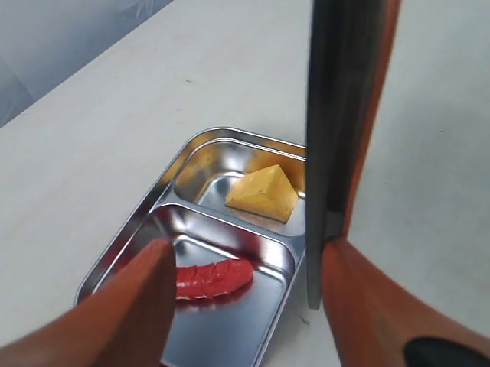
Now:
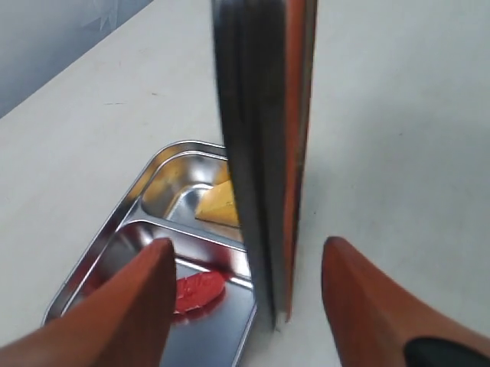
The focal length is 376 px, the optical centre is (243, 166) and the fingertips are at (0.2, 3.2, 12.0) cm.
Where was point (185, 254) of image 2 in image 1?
[215, 240]
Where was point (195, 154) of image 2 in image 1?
[228, 141]
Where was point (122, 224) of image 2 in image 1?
[155, 206]
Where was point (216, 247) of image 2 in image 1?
[246, 234]
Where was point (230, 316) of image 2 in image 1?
[258, 305]
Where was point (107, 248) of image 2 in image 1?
[140, 228]
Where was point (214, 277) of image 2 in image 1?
[243, 264]
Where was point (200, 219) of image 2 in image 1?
[231, 206]
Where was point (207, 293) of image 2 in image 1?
[236, 281]
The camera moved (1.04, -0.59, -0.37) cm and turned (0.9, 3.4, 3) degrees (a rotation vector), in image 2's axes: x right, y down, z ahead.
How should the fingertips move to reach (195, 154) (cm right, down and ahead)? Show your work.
Match in image 1: (228, 141)
Lens distortion: small
With the camera's turn undone = (228, 141) rotated by (-0.9, -3.4, -3) degrees = (204, 148)
Shift in x = 204 − 195 = 9 px, too small to triangulate
Depth by eye ≈ 38.1 cm
Right of the camera = (x − centre x) × depth ÷ focal length = (195 − 243) × 38.1 ÷ 376 = -4.9 cm
Down from the camera = (y − centre y) × depth ÷ focal length = (154 − 166) × 38.1 ÷ 376 = -1.2 cm
Offset = (right, down, depth) − fingertips = (-4.9, -1.2, 38.1) − (0.2, 3.2, 12.0) = (-5.1, -4.4, 26.1) cm
Would closing now pinch that exact spot? no
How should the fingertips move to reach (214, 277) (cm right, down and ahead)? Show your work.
Match in image 1: (243, 264)
Lens distortion: small
With the camera's turn undone = (243, 264) rotated by (-0.9, -3.4, -3) degrees = (226, 271)
Shift in x = 226 − 214 = 12 px
Pixels from centre = 226 − 243 = -17 px
Depth = (focal length × move right − pixels from centre × move ahead) ÷ shift = (376 × 1.04 − (-17) × (-0.37)) ÷ 12 = (391.04 − 6.29) ÷ 12 = 384.75 ÷ 12 = 32.1 cm
Right of the camera = (x − centre x) × depth ÷ focal length = (214 − 243) × 32.1 ÷ 376 = -2.5 cm
Down from the camera = (y − centre y) × depth ÷ focal length = (277 − 166) × 32.1 ÷ 376 = 9.5 cm
Offset = (right, down, depth) − fingertips = (-2.5, 9.5, 32.1) − (0.2, 3.2, 12.0) = (-2.7, 6.3, 20.1) cm
Would closing now pinch that exact spot? no
